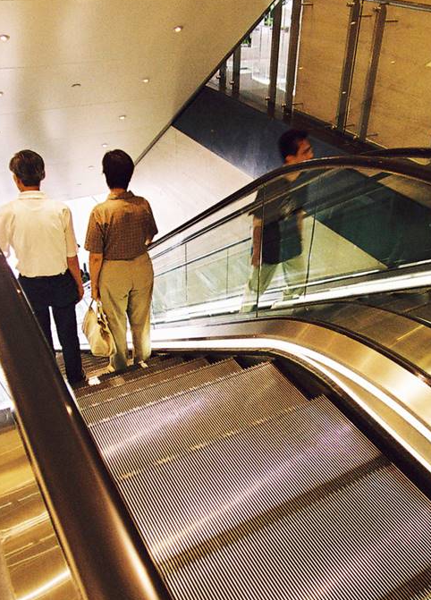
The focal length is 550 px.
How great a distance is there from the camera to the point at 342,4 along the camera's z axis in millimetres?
6651

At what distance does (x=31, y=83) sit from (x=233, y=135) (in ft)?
10.4

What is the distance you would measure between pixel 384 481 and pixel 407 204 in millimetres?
2516

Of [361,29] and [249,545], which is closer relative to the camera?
[249,545]

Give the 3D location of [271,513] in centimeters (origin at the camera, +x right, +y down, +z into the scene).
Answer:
(22, 85, 210)

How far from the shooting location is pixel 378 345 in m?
3.02

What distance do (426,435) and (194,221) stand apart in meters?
3.05

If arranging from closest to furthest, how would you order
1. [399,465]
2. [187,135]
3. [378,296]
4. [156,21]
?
[399,465] → [378,296] → [156,21] → [187,135]

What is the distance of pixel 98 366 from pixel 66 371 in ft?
3.45

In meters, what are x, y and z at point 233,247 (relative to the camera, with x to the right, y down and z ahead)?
(0.19, -0.50, 5.41)

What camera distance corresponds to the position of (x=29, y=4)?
17.2ft

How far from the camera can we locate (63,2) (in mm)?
5399

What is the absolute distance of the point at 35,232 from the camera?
369 cm

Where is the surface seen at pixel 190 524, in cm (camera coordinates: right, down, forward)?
(-10, 86, 204)

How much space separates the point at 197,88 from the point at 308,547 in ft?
27.7

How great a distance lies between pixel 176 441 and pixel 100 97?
20.8 ft

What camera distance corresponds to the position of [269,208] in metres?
4.45

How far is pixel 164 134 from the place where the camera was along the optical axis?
36.2ft

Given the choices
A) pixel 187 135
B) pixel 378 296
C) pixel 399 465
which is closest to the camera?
pixel 399 465

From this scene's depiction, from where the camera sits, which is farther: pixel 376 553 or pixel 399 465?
pixel 399 465

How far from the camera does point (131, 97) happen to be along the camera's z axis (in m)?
8.38

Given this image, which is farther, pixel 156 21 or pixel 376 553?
pixel 156 21

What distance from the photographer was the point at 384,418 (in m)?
2.65
